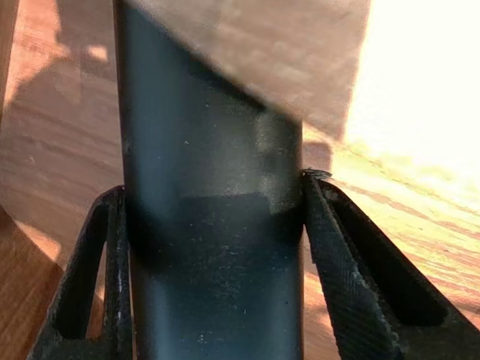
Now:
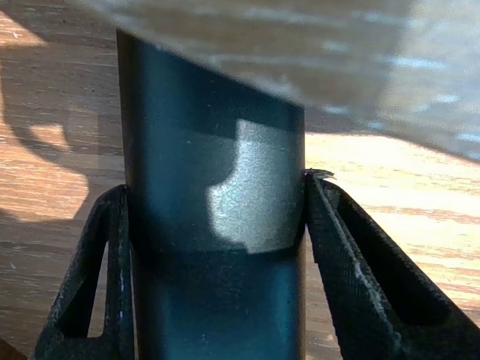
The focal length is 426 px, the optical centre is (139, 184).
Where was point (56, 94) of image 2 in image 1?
[99, 26]
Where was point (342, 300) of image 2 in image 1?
on the gripper
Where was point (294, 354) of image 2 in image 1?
on the gripper
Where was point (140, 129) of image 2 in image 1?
on the gripper
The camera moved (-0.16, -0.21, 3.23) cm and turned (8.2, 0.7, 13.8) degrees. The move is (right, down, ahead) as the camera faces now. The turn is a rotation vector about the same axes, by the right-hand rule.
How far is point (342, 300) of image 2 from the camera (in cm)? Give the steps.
Same point in image 1: it moves with the camera, so can't triangulate
Estimated depth ~ 8.6 cm
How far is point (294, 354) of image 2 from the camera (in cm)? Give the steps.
Same point in image 1: it moves with the camera, so can't triangulate
Estimated depth ~ 10.9 cm
